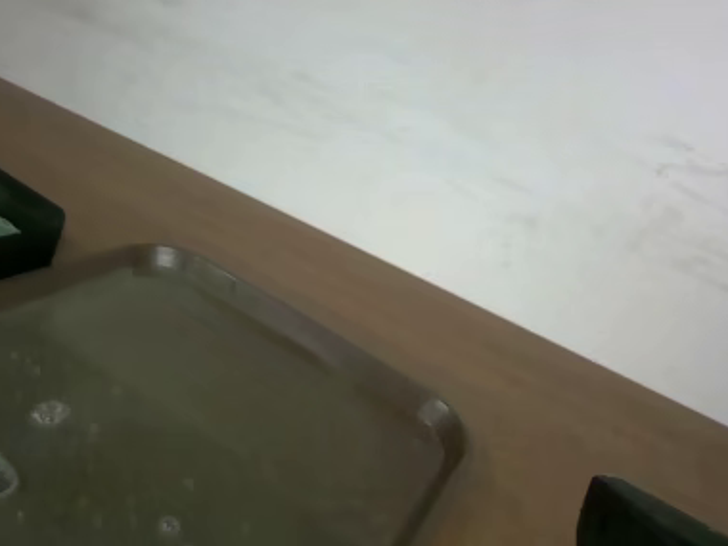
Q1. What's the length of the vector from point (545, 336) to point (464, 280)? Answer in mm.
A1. 93

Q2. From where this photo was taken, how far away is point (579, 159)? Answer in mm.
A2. 579

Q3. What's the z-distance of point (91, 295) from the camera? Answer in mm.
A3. 430

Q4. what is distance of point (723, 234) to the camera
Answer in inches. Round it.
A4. 22

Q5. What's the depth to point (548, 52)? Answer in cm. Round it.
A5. 56

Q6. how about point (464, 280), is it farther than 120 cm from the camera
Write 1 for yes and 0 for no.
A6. 0

